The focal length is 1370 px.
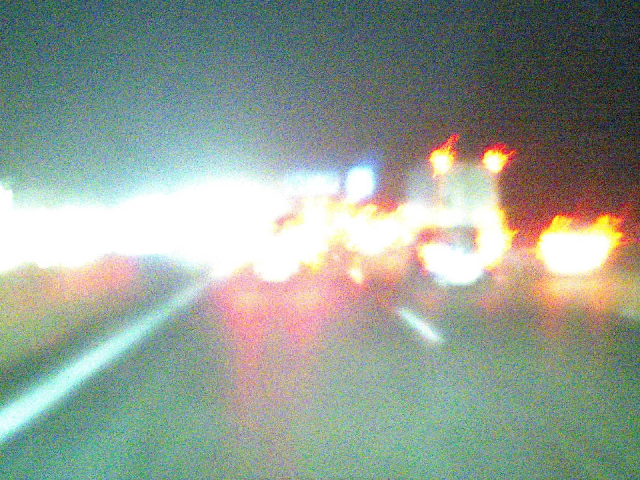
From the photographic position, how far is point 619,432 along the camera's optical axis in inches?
393

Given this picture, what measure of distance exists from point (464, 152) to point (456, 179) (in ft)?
3.71

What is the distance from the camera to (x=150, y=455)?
28.9 ft

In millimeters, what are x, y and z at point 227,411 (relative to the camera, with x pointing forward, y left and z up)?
(10823, 733, -1347)

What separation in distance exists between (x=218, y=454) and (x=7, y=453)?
140 cm

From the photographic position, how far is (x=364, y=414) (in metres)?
10.7

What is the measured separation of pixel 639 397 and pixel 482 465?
4034 mm

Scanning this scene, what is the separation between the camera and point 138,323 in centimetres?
1938

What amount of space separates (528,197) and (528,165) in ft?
4.23

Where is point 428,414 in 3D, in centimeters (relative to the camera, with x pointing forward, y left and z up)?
(1093, -86, -138)

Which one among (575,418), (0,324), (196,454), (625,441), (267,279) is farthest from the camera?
(267,279)

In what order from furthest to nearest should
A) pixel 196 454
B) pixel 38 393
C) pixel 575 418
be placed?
pixel 38 393 > pixel 575 418 > pixel 196 454

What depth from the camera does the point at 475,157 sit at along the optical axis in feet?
187

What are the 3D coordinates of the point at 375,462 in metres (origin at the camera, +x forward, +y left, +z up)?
(8.70, -0.35, -1.40)

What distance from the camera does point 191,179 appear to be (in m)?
51.5

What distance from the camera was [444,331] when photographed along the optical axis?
736 inches

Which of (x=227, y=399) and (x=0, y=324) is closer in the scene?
(x=227, y=399)

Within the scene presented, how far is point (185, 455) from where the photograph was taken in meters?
8.89

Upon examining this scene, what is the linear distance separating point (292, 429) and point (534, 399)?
2919mm

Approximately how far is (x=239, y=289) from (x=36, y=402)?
56.9 ft

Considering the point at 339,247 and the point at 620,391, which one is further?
the point at 339,247

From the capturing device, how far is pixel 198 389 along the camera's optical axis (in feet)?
41.1

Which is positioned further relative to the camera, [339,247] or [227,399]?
[339,247]
